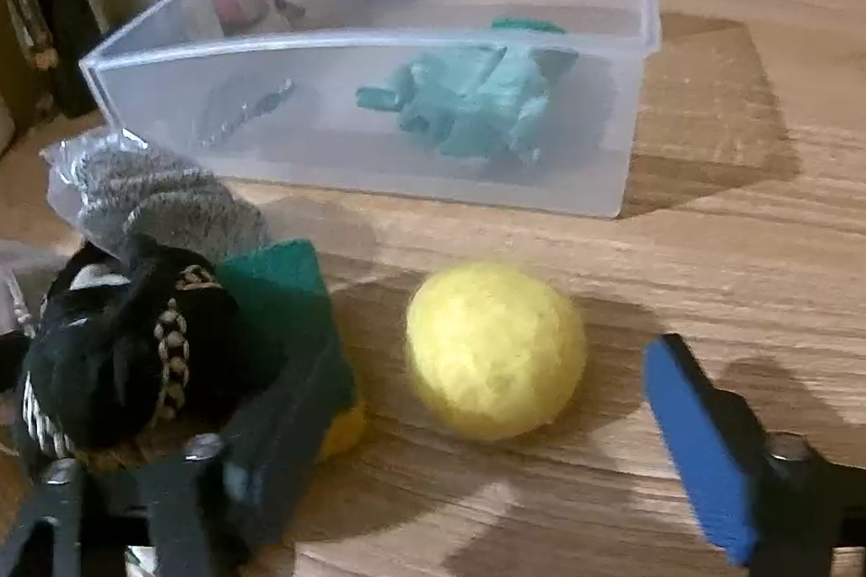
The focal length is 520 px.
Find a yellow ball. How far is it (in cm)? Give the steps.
Position in the image: (494, 341)
Edge pixels: (407, 350), (584, 350)
Apparent size = 584 - 407 = 177 px
Actual size: about 4.4 cm
Depth = focal length * actual size / apparent size = 520 * 4.4 / 177 = 12.9 cm
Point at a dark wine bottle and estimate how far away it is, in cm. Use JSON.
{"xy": [72, 2], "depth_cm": 27.4}
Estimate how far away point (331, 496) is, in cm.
12.6
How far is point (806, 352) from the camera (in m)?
0.144
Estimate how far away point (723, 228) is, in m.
0.187
